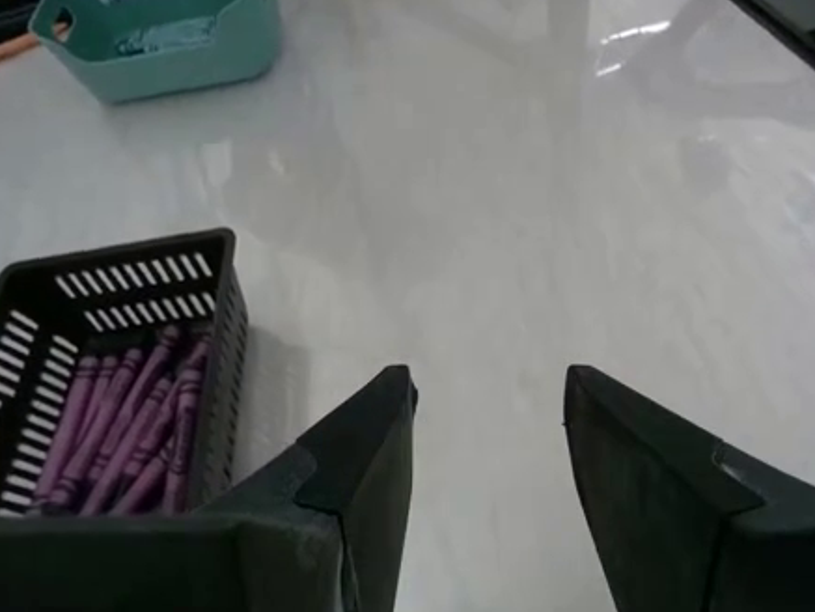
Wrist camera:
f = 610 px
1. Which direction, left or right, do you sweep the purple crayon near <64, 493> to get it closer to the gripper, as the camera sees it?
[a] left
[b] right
b
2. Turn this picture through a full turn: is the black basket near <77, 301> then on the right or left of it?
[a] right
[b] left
b
